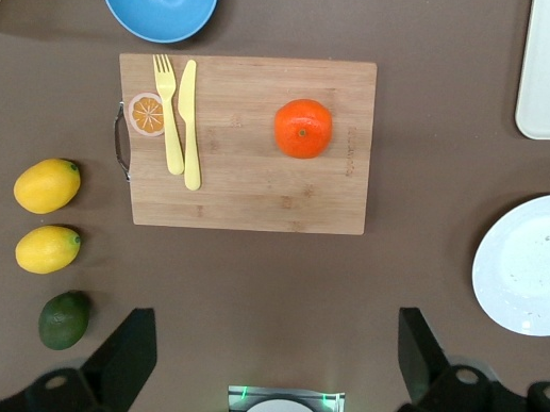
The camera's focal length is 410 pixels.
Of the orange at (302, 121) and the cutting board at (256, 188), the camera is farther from the cutting board.
